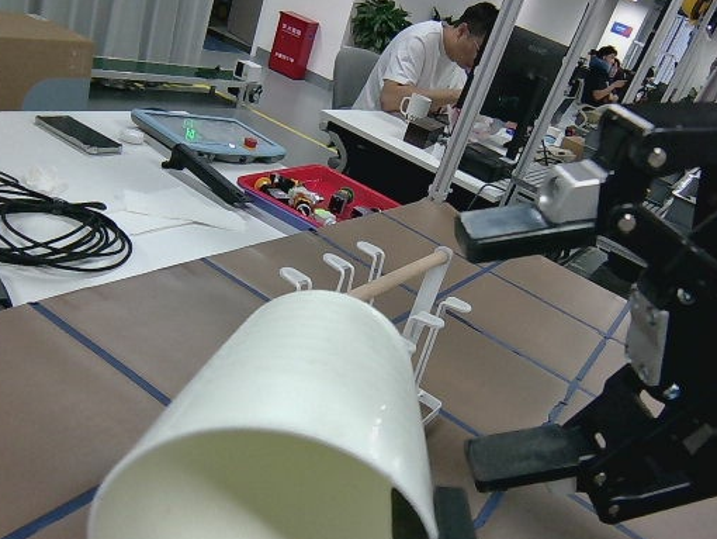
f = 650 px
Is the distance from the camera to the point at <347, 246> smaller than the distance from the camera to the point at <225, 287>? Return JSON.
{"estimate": false}
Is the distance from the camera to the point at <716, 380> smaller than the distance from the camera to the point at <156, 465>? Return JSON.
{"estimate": false}
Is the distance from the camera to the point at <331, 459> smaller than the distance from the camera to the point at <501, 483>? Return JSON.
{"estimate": true}
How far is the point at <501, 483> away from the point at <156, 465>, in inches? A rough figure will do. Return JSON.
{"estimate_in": 5}
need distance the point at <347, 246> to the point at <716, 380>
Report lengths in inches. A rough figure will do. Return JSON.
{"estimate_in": 35}
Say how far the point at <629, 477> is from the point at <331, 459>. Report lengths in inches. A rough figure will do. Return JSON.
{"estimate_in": 5}
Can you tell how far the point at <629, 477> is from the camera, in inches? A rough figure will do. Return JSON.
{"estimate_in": 9}
